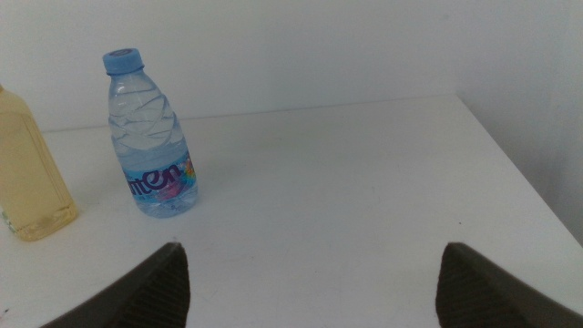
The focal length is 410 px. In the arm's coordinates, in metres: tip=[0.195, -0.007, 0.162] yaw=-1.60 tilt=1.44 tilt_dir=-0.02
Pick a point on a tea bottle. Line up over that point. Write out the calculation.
Tea bottle: at (26, 182)
Where the gripper would land: below the image
Error right in the image ≈ -0.269 m
Error up in the image ≈ 0.250 m
Image right, in the arm's axes = (cos(yaw), sin(yaw)) = (cos(-1.60), sin(-1.60)) = (-0.029, -1.000)
Image up, in the arm's axes = (-sin(yaw), cos(yaw)) = (1.000, -0.029)
Move = error right · image right + error up · image up = -0.269 · (-0.029, -1.000) + 0.250 · (1.000, -0.029) = (0.258, 0.262) m
New position = tip + move = (0.195, -0.007) + (0.258, 0.262) = (0.453, 0.255) m
Distance to move = √(0.258² + 0.262²) = 0.368 m
Already lined up (within 0.02 m)? 0.368 ≥ 0.02, so no
